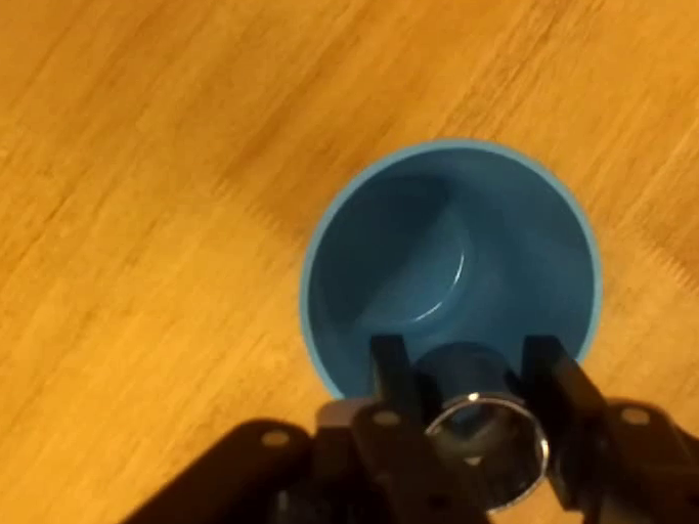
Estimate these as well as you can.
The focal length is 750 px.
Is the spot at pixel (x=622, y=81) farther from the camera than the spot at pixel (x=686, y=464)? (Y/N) Y.
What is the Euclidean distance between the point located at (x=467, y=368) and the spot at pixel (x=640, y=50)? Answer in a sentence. The 3D distance between the point located at (x=467, y=368) and the spot at pixel (x=640, y=50) comes to 16.4 cm.
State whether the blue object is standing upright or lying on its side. Standing upright
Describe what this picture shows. A dark gripper holds a small round object with a shiny rim above the edge of a blue cup on a wooden surface.
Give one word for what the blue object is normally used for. Drinking
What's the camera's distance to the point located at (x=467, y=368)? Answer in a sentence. From the lens, the point located at (x=467, y=368) is about 15.6 cm away.
